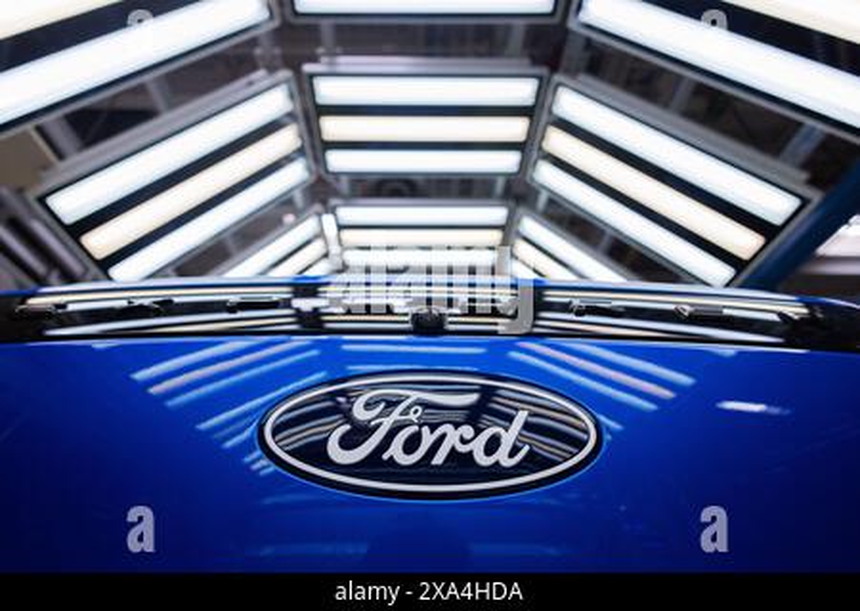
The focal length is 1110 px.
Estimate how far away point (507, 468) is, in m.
0.569
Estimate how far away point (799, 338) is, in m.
0.630
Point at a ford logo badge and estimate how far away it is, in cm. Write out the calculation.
Position in the image: (429, 434)
Edges: (260, 434), (597, 438)
Apparent size = sqrt((597 - 260)^2 + (438 - 434)^2) = 337 px
True size ≈ 17.5 cm
Distance = focal length * true size / apparent size = 1110 * 17.5 / 337 = 57.6 cm
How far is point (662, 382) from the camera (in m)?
0.599
